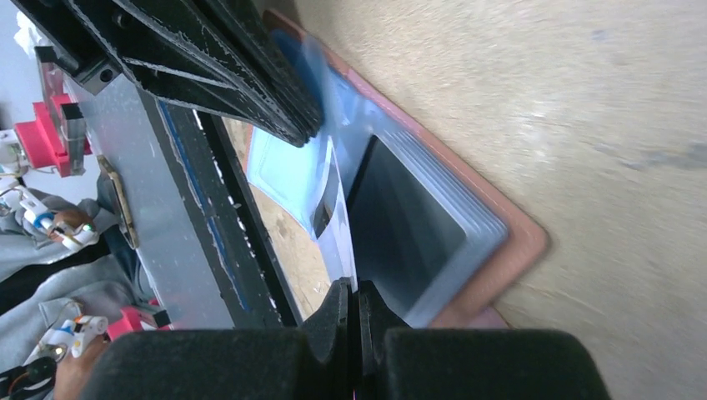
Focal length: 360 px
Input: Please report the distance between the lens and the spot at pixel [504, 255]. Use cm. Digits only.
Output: 12.7
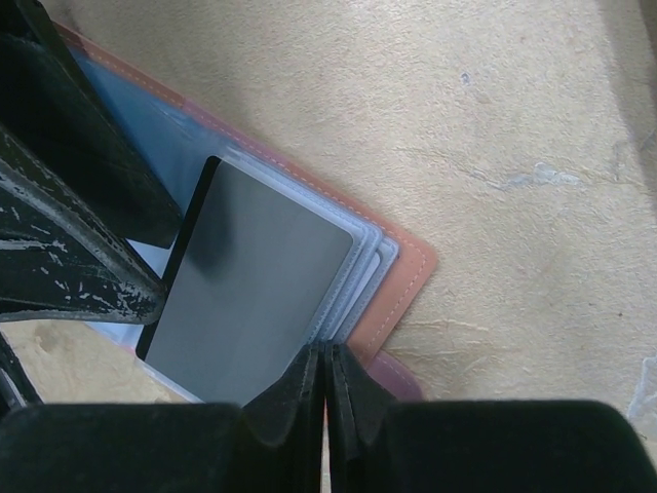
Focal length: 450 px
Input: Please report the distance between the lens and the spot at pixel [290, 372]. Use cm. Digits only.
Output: 10.8
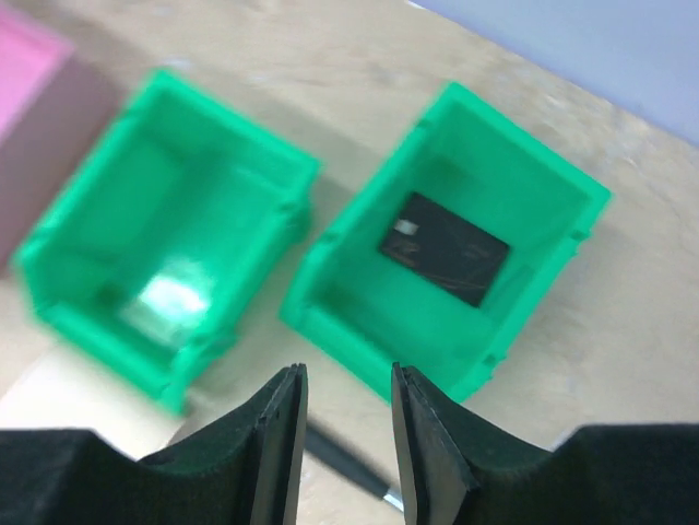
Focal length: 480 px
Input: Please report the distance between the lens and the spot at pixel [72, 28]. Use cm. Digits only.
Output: 38.4
